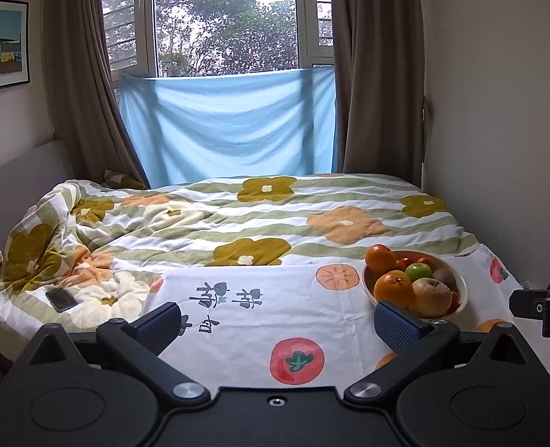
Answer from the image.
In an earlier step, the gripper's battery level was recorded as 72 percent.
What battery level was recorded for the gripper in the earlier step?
72 percent
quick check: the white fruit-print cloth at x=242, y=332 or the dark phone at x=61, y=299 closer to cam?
The white fruit-print cloth.
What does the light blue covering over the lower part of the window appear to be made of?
It appears to be made of thin fabric.
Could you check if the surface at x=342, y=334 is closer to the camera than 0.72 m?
Yes.
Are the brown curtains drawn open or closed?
The brown curtains are drawn open to either side of the window.
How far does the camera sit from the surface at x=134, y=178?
Around 1.77 m.
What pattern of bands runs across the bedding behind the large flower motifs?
Stripes
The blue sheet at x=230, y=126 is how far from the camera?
Around 1.73 m.
